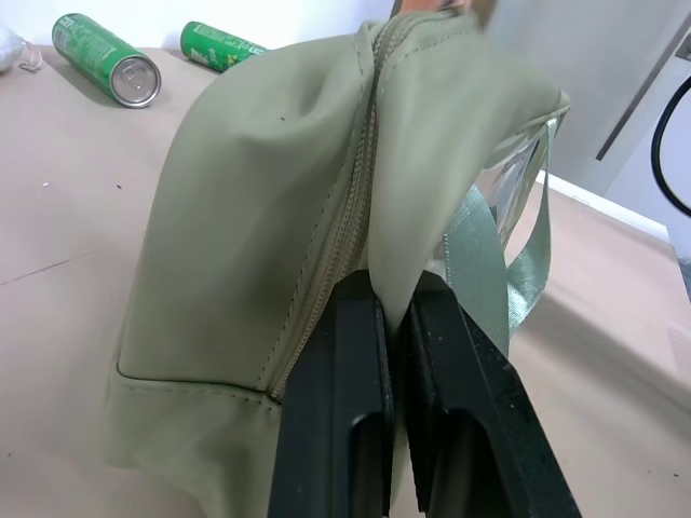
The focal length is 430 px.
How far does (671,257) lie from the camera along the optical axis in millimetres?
552

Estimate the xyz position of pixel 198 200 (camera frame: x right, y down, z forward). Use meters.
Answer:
(-0.031, -0.013, 0.090)

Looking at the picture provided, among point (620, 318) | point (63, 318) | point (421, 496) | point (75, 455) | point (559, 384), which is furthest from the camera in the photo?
point (620, 318)

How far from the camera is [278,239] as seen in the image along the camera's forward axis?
0.313ft

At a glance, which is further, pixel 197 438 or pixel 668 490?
pixel 668 490

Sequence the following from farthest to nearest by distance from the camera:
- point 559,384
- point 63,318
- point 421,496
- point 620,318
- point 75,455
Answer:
point 620,318 → point 559,384 → point 63,318 → point 75,455 → point 421,496

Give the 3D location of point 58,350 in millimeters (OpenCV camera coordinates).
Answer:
(-129, 41, 189)

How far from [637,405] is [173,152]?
32.6 centimetres

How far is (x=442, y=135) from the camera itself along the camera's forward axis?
0.084m

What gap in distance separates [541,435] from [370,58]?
0.081 meters

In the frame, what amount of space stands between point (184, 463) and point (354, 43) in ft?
0.388

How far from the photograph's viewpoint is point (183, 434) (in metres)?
0.110

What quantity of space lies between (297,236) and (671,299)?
0.500 m

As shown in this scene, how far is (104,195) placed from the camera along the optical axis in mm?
294

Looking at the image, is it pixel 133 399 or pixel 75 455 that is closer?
pixel 133 399

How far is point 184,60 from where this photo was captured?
61.3cm

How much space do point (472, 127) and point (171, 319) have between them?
0.258ft

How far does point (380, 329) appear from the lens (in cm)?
6.8

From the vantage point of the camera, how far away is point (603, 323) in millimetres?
361

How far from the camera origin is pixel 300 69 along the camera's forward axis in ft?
0.317

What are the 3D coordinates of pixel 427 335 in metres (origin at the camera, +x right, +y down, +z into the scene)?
(0.012, 0.012, 0.066)

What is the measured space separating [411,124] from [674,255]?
64.3 centimetres

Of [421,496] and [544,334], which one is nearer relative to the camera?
[421,496]
